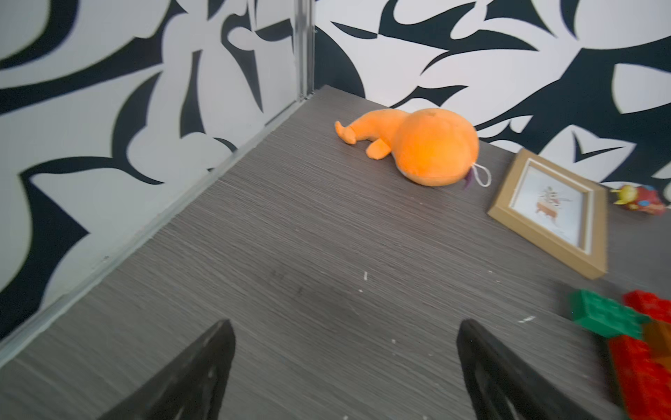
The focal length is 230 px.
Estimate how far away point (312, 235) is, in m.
0.297
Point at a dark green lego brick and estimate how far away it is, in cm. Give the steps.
Pixel: (611, 320)
Edge pixels: (599, 335), (614, 300)
Size in the image = sqrt((614 - 599)^2 + (335 - 300)^2) = 38 px
Real size ≈ 4.3 cm
Distance from the camera = focal length * real size / size in the image = 230 * 4.3 / 38 = 26.0 cm
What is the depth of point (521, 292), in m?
0.289
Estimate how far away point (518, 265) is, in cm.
31.3
